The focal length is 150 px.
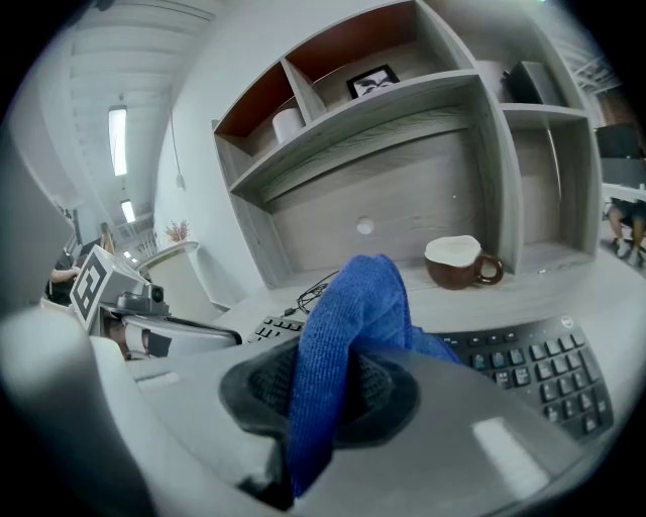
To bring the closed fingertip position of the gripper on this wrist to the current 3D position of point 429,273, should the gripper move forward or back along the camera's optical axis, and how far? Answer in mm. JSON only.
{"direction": "forward", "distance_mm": 139}

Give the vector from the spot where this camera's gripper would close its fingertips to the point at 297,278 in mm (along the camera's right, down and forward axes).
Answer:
(-85, 17, 404)

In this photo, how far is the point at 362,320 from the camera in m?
0.087

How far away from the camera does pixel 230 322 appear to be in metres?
0.342

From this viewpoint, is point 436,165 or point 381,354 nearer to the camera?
point 381,354

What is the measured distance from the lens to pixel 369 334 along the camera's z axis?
3.62 inches

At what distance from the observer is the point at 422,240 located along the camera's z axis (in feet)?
1.128

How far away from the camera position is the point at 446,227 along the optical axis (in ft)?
0.998

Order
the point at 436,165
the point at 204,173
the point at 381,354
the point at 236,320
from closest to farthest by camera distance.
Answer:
the point at 381,354 < the point at 436,165 < the point at 236,320 < the point at 204,173

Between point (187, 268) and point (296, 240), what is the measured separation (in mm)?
862

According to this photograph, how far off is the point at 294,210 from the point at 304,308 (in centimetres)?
31.8

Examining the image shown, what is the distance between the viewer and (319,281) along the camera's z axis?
16.98 inches

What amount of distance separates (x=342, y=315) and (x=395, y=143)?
0.375 metres

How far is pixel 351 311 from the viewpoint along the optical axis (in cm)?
8.2

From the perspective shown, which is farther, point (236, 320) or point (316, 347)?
point (236, 320)

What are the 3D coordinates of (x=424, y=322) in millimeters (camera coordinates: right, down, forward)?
(138, 90, 178)

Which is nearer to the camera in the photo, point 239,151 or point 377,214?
point 377,214

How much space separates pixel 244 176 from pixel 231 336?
38.7cm

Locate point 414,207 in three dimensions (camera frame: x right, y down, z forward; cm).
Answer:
(21.7, -12.1, 32.6)

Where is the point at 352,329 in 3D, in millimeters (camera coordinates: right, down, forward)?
(16, 40, 80)

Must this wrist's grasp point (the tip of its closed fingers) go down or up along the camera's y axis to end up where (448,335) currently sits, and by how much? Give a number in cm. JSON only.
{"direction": "down", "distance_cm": 2.6}

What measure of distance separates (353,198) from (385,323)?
0.357m

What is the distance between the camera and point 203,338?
0.306 feet

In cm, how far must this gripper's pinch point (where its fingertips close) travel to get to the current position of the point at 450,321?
18.5

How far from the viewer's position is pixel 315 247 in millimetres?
501

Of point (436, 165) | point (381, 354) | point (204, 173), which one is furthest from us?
point (204, 173)

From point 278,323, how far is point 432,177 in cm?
43.9
